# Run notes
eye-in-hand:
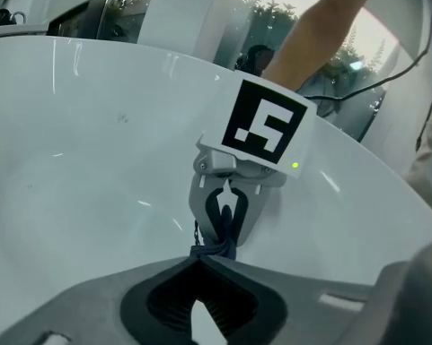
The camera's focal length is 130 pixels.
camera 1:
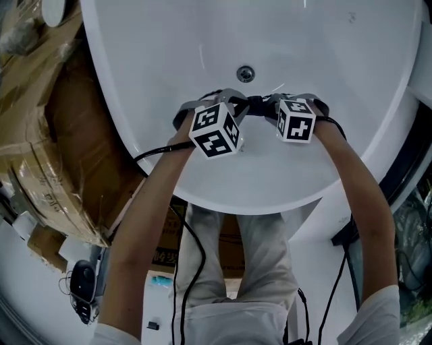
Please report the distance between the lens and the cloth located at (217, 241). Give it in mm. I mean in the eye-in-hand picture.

161 mm.

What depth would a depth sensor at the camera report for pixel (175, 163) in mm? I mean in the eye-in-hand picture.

342 mm.

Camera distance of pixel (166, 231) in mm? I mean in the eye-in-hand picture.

333 mm.

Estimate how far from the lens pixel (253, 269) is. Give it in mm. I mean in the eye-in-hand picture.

72 mm.

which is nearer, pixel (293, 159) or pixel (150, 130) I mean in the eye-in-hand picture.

Pixel (293, 159).

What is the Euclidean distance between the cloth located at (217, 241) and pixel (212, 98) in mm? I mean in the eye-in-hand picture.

280 mm.

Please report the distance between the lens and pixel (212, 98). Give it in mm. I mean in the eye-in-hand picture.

285 mm.

